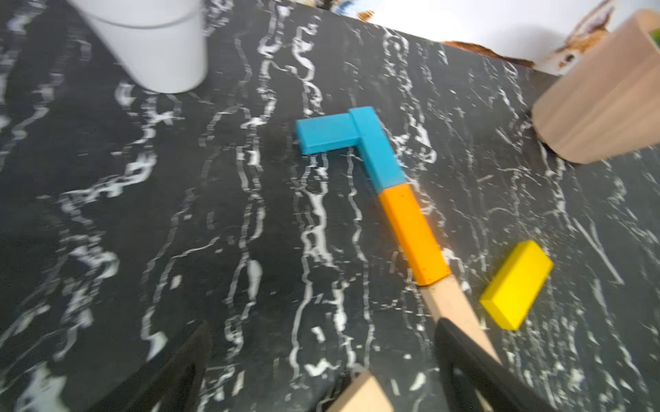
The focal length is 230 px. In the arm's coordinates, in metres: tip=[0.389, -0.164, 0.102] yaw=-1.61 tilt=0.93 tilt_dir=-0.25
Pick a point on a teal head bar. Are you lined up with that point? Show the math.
Teal head bar: pixel (325, 136)
Going straight down, the gripper lands at: (292, 323)
Error right in the image ≈ 0.020 m
Error up in the image ≈ 0.152 m
Image right, in the arm's axes = (cos(yaw), sin(yaw)) = (cos(-1.61), sin(-1.61)) = (-0.039, -0.999)
Image up, in the arm's axes = (-sin(yaw), cos(yaw)) = (0.999, -0.039)
Move = error right * image right + error up * image up = 0.020 * (-0.039, -0.999) + 0.152 * (0.999, -0.039) = (0.151, -0.026) m
Target = tip + move = (0.389, -0.164) + (0.151, -0.026) = (0.540, -0.190) m
Distance to move = sqrt(0.151^2 + (-0.026)^2) = 0.153 m
Lined up (within 0.02 m)? 0.153 >= 0.02, so no
